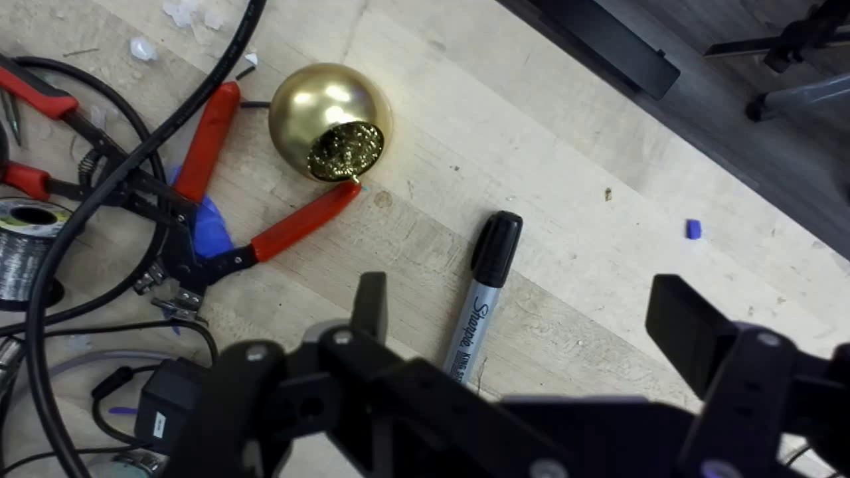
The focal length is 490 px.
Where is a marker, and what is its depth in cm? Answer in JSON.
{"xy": [497, 243], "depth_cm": 32.1}
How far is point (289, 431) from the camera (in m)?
0.114
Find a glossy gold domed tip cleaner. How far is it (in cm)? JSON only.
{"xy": [329, 111], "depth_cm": 24.9}
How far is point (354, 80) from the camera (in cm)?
25.9
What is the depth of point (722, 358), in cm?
12.2
